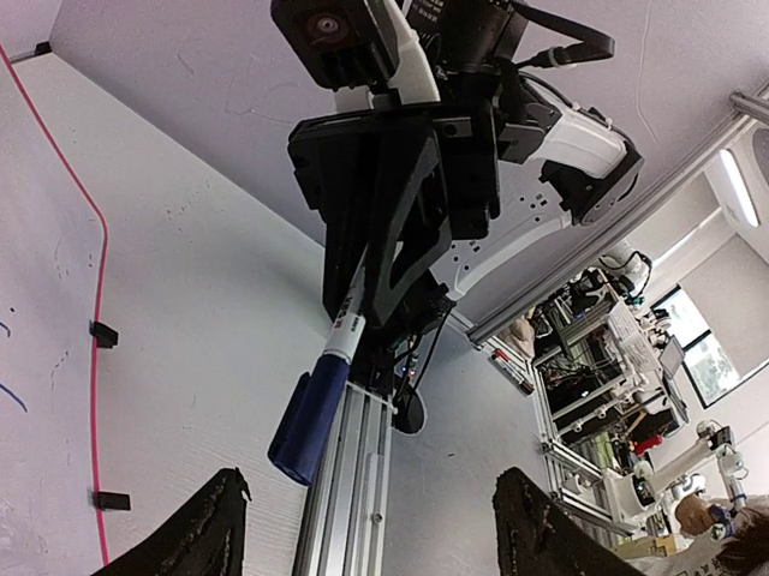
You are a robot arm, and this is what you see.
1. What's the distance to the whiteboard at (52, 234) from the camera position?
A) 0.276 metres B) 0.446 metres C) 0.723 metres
A
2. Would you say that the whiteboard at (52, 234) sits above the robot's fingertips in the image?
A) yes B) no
A
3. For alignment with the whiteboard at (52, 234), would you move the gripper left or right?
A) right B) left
B
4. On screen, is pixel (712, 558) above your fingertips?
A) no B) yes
A
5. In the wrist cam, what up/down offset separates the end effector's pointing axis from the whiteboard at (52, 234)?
0.005 metres up
